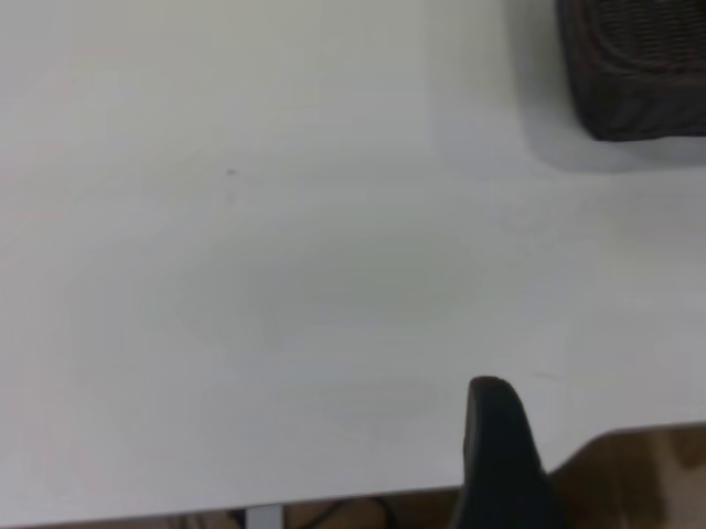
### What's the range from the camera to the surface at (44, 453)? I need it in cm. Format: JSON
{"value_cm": 41.4}

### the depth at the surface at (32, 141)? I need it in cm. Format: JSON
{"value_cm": 50.4}

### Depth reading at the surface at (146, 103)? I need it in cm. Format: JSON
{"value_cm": 51.6}

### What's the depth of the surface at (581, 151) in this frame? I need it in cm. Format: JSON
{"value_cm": 49.2}

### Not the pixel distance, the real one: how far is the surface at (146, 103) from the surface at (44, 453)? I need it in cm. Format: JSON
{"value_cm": 26.1}

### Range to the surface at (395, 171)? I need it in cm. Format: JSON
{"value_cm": 48.8}

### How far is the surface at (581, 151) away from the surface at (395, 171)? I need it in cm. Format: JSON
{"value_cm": 13.6}

